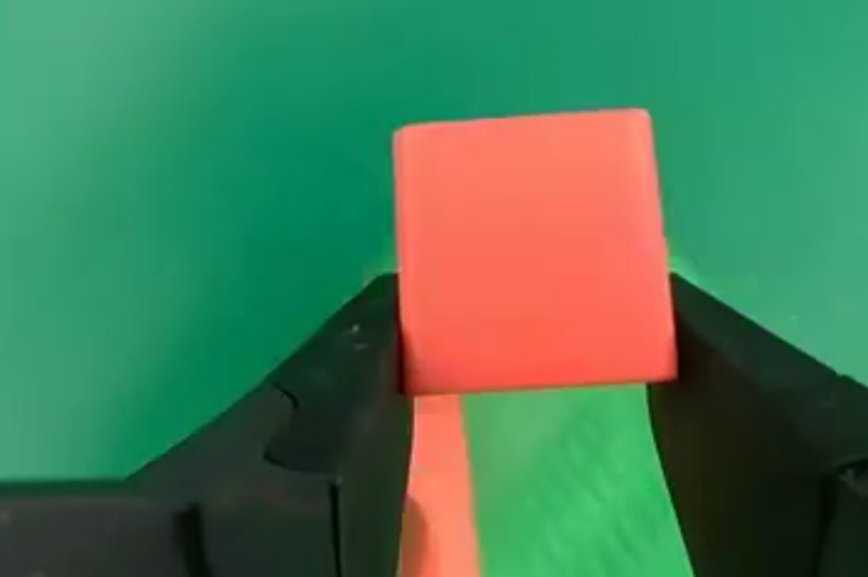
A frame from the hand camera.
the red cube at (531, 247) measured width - 3.0 centimeters
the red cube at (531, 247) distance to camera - 9.0 centimeters
